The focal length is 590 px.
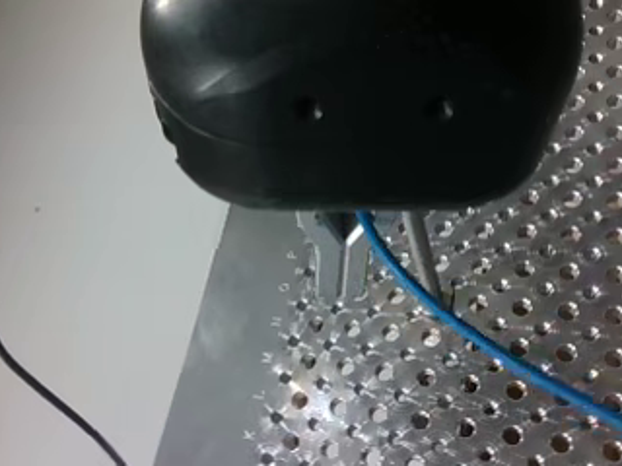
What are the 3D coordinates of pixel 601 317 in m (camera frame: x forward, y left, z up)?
(0.268, -0.130, -0.038)

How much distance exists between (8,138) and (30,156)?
0.109 m

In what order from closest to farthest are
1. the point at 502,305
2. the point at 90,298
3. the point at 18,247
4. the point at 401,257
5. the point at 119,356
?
the point at 502,305 → the point at 401,257 → the point at 119,356 → the point at 90,298 → the point at 18,247

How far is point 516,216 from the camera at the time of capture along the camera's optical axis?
0.304 metres

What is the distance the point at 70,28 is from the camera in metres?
1.640

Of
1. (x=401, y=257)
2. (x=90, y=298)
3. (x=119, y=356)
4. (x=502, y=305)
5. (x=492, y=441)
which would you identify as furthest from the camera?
(x=90, y=298)

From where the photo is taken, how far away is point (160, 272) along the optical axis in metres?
1.188

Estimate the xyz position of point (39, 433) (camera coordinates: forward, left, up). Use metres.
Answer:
(1.037, 0.484, -0.360)

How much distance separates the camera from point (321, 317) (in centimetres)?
30.8

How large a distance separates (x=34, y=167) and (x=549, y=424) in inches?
56.21

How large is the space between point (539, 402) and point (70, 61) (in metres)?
1.610

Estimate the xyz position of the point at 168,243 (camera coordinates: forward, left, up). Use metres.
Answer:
(1.218, 0.297, -0.022)

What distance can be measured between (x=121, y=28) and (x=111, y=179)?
496 mm

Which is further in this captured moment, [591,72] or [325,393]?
[591,72]

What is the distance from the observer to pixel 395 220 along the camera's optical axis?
0.322 metres

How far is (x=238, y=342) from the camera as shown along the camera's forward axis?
31.4 cm

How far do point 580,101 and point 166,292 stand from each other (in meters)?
0.963

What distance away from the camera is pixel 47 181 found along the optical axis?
1.396 m

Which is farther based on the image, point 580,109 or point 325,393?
point 580,109

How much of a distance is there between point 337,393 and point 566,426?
102mm

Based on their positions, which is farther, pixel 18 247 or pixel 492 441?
pixel 18 247

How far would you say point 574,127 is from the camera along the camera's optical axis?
1.042ft

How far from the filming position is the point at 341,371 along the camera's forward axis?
0.293 m
